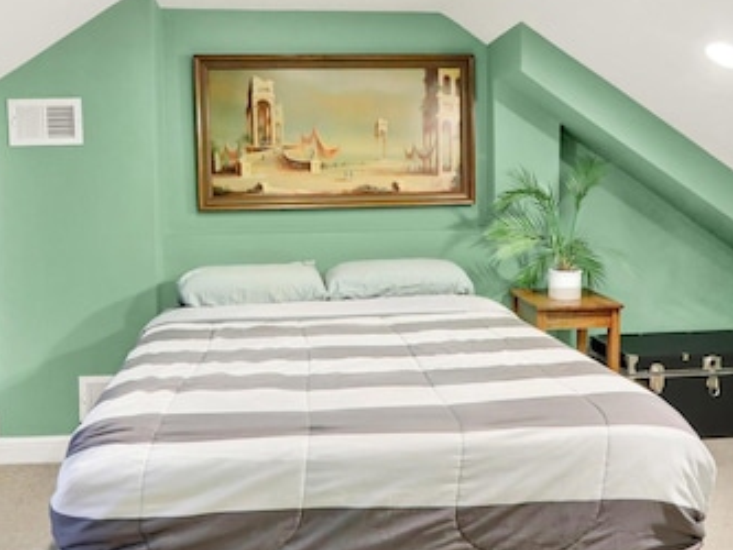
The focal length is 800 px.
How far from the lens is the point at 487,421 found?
2013 millimetres

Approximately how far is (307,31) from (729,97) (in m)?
1.99

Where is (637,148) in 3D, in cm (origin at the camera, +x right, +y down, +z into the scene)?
(128, -61, 379)

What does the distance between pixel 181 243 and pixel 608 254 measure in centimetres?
227

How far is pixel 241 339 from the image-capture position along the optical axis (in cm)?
288

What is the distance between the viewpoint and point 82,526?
1.79m

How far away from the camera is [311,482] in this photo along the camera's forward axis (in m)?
1.87

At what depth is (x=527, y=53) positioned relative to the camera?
3653 mm

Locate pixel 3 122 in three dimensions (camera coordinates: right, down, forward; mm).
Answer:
(-1653, -697, 3555)

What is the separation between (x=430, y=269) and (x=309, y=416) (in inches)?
69.7

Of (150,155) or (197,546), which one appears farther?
(150,155)

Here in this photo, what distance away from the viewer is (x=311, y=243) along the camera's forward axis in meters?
4.04

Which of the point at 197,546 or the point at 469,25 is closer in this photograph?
the point at 197,546

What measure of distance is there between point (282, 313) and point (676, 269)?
2311 mm

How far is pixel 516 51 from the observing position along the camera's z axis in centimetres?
370

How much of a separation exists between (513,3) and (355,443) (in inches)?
91.0

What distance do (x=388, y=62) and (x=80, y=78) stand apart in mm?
1492

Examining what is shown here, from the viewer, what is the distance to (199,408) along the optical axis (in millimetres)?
2112

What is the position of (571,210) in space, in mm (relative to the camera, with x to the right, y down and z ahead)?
(1098, -355, 4306)

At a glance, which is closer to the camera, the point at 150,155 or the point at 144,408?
the point at 144,408

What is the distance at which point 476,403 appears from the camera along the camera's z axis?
214cm

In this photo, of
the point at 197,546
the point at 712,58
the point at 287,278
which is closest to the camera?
the point at 197,546

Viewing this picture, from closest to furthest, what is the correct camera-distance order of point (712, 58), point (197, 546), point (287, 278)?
point (197, 546) < point (712, 58) < point (287, 278)
